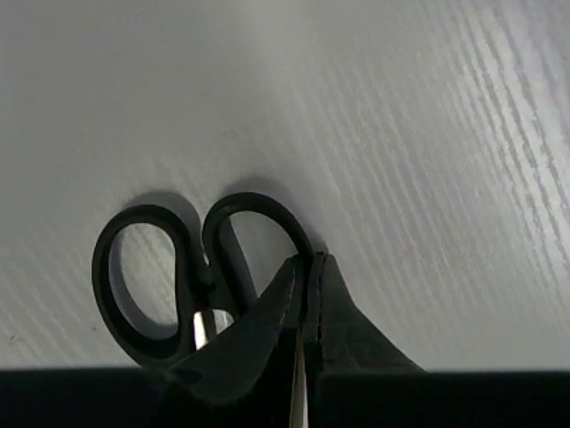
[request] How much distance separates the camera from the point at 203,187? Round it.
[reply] 0.14m
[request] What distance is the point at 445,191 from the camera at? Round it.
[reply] 0.14m
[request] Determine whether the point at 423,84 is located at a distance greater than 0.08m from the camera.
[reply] yes
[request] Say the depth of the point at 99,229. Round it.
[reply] 0.15m
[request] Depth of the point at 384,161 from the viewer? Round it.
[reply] 0.14m
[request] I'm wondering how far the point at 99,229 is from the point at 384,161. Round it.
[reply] 0.07m
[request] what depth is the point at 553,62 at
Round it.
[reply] 0.13m
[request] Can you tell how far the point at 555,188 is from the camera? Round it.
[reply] 0.14m
